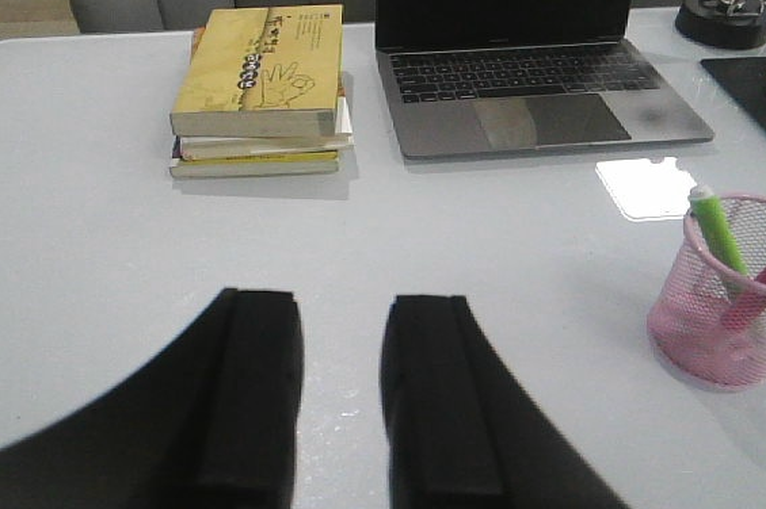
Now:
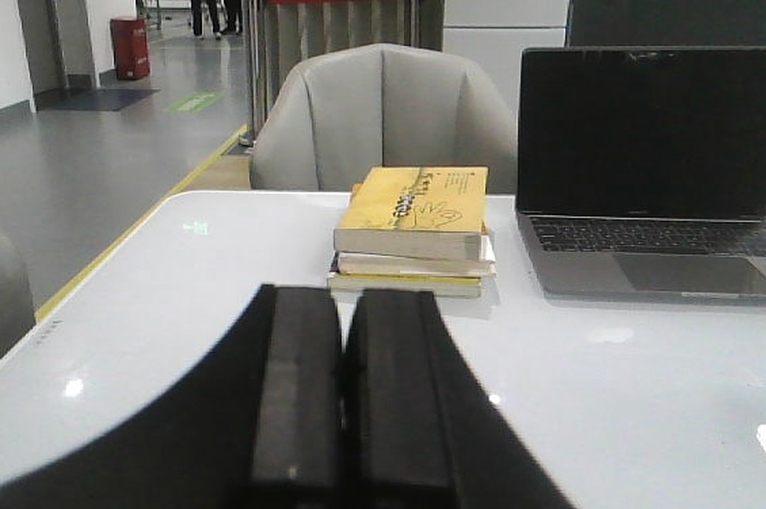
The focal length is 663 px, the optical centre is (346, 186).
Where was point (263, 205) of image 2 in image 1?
[89, 56]
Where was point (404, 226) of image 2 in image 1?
[250, 105]
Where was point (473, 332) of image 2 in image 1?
[333, 217]
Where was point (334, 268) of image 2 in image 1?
[176, 154]
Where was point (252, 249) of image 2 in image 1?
[81, 126]
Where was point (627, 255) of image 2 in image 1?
[486, 101]
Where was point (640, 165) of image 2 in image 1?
out of view
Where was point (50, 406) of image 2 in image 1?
out of view
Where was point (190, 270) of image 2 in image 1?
[7, 164]
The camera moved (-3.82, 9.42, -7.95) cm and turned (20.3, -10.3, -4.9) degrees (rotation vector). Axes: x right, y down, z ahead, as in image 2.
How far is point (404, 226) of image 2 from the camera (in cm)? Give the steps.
Match in image 1: (250, 105)
Lens distortion: small
Without the rotation = (250, 105) rotated by (-20.3, 10.3, 4.9) degrees = (367, 340)
Shift in y = 340 − 226 = 114 px
Pixels from centre = 340 − 186 = 154 px
Depth = (focal length × move down − pixels from centre × move ahead) ÷ shift = (663 × 9.42 − 154 × (-7.95)) ÷ 114 = (6245.46 − (-1224.3)) ÷ 114 = 7469.76 ÷ 114 = 65.5 cm
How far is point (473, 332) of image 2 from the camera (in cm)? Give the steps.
Match in image 1: (333, 217)
Lens distortion: small
Without the rotation = (333, 217) rotated by (-20.3, 10.3, 4.9) degrees = (445, 474)
Shift in y = 474 − 332 = 142 px
Pixels from centre = 474 − 186 = 288 px
Depth = (focal length × move down − pixels from centre × move ahead) ÷ shift = (663 × 9.42 − 288 × (-7.95)) ÷ 142 = (6245.46 − (-2289.6)) ÷ 142 = 8535.06 ÷ 142 = 60.1 cm
